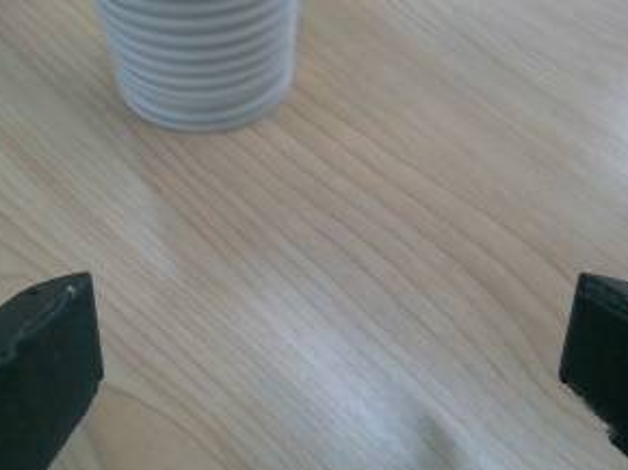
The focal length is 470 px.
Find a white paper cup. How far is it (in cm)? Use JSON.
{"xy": [200, 50], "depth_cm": 15.4}
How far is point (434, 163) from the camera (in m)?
0.179
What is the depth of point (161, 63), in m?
0.160
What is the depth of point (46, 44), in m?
0.207
